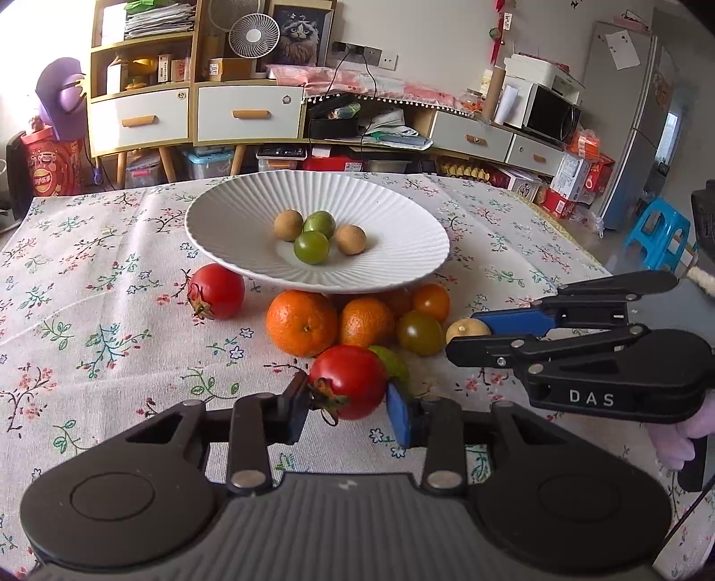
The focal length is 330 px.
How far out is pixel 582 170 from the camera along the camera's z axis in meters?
1.430

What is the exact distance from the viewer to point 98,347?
0.574 ft

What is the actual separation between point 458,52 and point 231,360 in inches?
68.43

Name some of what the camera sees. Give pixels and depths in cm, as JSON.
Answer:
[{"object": "red tomato", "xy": [347, 380], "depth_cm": 14.1}, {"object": "bench", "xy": [112, 358], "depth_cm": 17.3}]

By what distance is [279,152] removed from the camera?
111.3 cm

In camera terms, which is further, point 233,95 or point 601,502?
point 233,95

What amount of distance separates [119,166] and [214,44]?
560mm

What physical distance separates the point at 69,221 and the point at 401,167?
51.17 inches

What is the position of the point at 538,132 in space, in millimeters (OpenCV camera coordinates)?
(962, -875, 1305)

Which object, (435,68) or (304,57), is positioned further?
(435,68)

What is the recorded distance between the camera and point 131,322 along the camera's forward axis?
0.640 ft

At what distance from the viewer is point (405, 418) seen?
10.4cm

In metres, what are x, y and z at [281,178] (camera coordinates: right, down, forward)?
(-0.067, -0.131, 0.321)

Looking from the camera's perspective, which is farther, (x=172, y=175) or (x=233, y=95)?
(x=172, y=175)

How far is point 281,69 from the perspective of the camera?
0.939 metres

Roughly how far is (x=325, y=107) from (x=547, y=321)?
1.121m

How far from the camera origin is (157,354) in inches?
7.20

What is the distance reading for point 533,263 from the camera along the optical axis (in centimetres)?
33.4
